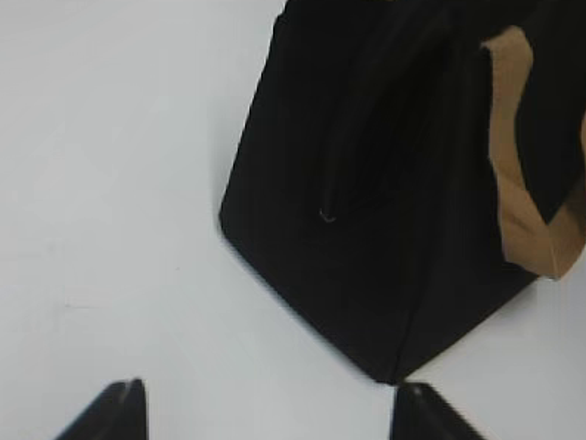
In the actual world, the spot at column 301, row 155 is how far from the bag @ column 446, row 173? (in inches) Roughly 3.2in.
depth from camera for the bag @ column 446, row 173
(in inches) Roughly 12.3in.
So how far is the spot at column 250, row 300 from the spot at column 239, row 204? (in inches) Roughly 2.2in.
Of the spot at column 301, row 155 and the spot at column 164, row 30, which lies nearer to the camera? The spot at column 301, row 155.
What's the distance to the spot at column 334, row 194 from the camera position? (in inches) Roughly 13.5in.
